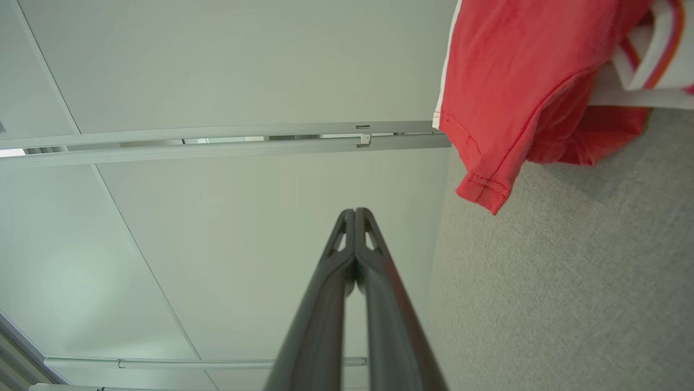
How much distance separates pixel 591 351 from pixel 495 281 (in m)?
0.091

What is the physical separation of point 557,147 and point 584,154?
0.012 m

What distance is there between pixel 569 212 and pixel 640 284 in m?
0.048

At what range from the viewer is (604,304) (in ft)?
0.434

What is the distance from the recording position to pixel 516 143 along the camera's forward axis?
114 millimetres

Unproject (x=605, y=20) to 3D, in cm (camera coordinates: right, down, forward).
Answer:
(7.9, -5.3, 7.7)

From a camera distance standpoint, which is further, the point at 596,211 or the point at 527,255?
the point at 527,255

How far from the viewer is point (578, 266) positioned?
14.7 centimetres

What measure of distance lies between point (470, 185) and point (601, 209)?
0.216ft

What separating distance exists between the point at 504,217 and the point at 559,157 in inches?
3.38

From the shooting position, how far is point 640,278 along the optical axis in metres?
0.114

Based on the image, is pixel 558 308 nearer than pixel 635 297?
No

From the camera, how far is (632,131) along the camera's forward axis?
0.111 metres

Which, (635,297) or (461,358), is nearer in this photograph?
(635,297)

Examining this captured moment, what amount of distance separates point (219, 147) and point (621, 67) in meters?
0.668

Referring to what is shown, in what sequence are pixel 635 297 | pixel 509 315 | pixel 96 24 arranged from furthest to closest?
pixel 96 24 > pixel 509 315 > pixel 635 297

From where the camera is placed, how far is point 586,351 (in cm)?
14.2

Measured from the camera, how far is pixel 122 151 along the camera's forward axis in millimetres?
613

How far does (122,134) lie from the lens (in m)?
0.597

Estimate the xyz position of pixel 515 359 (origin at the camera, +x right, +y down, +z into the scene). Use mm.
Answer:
(133, 131, 204)

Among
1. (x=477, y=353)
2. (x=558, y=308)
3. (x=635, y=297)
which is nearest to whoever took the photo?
(x=635, y=297)

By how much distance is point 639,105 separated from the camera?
10.4 cm

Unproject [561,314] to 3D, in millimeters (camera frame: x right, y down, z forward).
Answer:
(133, 75, 159)
